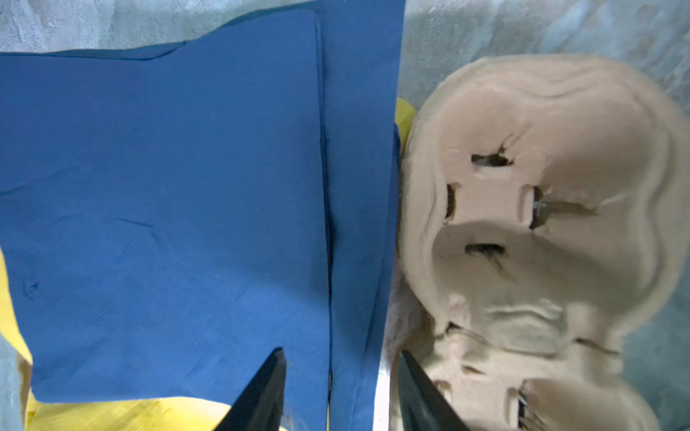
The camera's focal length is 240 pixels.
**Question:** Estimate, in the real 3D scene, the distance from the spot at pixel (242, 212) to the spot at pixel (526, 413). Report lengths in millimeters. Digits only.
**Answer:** 187

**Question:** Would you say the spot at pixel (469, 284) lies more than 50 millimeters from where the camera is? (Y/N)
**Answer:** Y

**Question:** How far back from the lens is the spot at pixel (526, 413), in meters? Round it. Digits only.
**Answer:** 0.14

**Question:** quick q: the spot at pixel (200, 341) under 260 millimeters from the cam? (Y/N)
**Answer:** Y

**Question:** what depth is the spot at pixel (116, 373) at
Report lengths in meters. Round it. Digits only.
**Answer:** 0.14

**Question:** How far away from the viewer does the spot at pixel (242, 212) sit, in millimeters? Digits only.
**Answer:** 118

